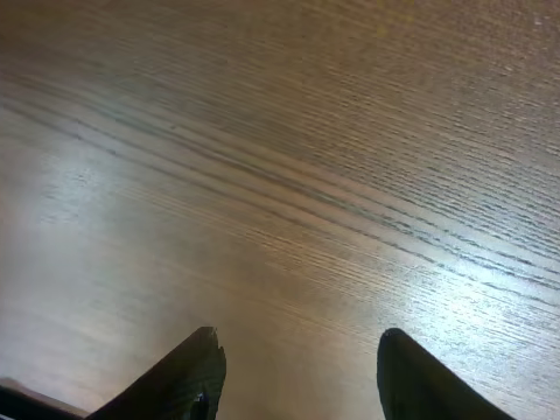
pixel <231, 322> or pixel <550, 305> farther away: pixel <231, 322>
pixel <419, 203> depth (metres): 0.187
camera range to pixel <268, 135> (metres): 0.191
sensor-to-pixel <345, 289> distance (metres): 0.225
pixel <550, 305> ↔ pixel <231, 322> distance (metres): 0.194
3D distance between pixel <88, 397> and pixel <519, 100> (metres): 0.421
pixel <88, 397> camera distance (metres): 0.368
